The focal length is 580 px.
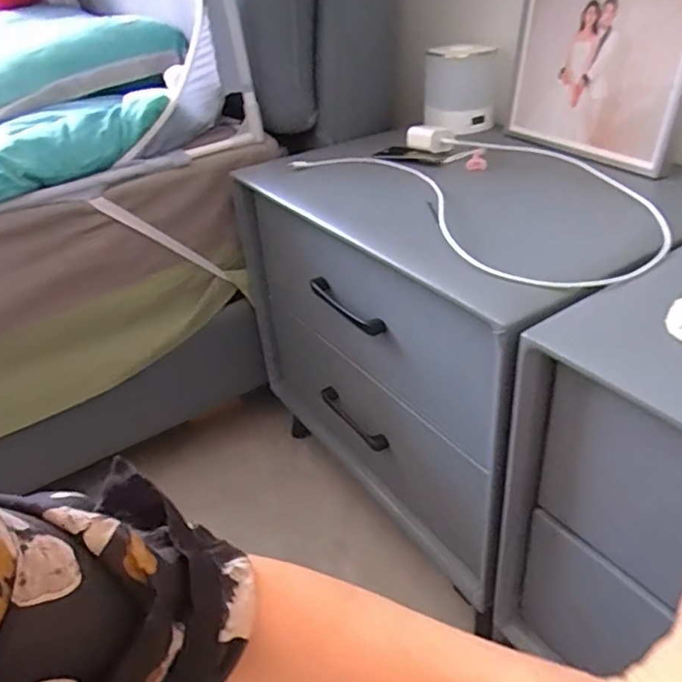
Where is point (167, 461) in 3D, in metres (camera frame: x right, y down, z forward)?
(-0.298, 0.207, 1.017)

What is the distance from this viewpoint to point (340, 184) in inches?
27.29

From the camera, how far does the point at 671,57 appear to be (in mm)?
560

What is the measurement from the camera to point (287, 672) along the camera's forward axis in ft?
0.984

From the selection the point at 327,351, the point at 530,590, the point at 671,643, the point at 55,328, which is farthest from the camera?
the point at 327,351

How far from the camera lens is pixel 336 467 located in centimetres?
103.0

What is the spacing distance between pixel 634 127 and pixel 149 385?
0.720 m

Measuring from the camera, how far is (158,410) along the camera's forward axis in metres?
0.896

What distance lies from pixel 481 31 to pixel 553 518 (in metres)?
0.665

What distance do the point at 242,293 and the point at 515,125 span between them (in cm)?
46.7

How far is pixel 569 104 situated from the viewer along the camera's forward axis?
685mm

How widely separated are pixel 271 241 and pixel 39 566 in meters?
0.598

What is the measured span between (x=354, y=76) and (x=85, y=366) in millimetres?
550

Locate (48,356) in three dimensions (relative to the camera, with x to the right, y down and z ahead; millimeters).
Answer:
(-381, 20, 775)

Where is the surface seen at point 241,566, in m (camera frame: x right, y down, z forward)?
(-0.053, 0.120, 0.313)

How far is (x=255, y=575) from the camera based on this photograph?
310mm

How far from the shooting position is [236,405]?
3.406 feet

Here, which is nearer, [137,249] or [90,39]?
[137,249]

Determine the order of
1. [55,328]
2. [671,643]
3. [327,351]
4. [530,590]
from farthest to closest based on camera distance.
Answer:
[327,351]
[55,328]
[530,590]
[671,643]

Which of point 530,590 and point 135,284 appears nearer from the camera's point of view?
point 530,590

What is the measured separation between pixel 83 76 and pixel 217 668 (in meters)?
0.918

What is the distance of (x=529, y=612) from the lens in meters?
0.538

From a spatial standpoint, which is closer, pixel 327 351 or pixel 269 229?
pixel 269 229
